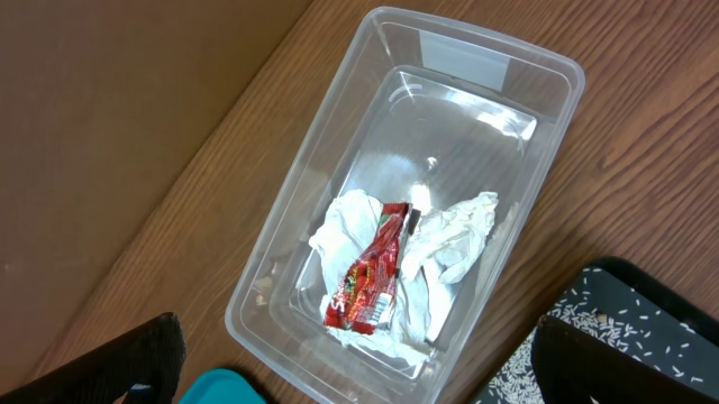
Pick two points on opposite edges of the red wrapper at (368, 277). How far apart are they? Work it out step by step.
True span: about 12.9 cm
Opposite edges: (351, 330), (394, 203)
Span in pixels = sqrt((394 - 351)^2 + (330 - 203)^2) = 134 px
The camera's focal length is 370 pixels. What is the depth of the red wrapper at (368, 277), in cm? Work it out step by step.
Distance = focal length * true span / span in pixels = 370 * 12.9 / 134 = 35.6 cm
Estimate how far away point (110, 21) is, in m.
0.302
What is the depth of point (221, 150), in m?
0.471
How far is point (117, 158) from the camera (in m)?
0.394
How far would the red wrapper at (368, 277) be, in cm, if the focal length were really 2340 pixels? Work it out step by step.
Distance = focal length * true span / span in pixels = 2340 * 12.9 / 134 = 225.3 cm
